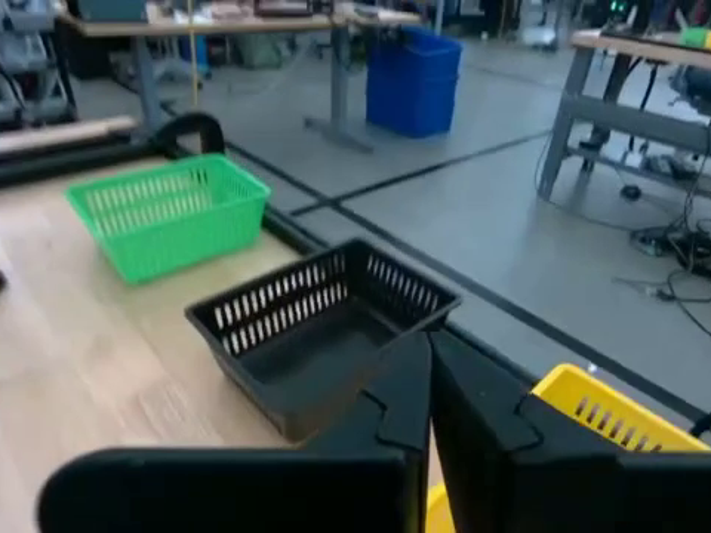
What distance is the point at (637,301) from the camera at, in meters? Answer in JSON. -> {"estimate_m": 1.833}
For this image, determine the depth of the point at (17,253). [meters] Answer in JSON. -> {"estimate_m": 0.452}
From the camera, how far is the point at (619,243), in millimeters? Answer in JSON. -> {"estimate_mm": 2202}
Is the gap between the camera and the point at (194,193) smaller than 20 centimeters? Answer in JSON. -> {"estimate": false}
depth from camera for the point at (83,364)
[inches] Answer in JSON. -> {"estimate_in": 13.6}
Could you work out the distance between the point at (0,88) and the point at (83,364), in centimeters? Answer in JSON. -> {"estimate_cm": 202.6}
